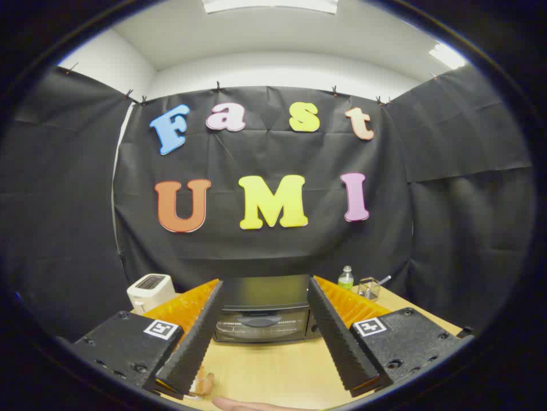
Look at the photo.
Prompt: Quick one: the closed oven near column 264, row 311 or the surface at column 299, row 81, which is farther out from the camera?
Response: the surface at column 299, row 81

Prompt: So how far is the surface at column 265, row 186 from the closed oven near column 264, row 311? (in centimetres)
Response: 69 centimetres

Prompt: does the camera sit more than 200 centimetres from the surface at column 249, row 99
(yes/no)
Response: no

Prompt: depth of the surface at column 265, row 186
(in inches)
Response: 37 inches

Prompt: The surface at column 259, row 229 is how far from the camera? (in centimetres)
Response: 90 centimetres

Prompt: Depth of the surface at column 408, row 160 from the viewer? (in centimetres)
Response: 95 centimetres

